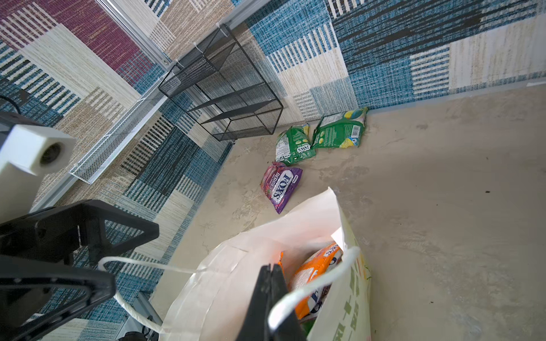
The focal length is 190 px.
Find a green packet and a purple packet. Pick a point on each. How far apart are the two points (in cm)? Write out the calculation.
Green packet: at (338, 131), depth ≈ 55.1 cm
Purple packet: at (281, 176), depth ≈ 55.2 cm
Gap across the image ≈ 20.3 cm
Depth gap = 55.2 − 55.1 = 0.1 cm
Distance = √(gap across the image² + depth gap²) = √(20.3² + 0.1²) = 20.3 cm
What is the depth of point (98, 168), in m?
0.59
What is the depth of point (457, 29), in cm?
38.6
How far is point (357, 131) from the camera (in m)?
0.52
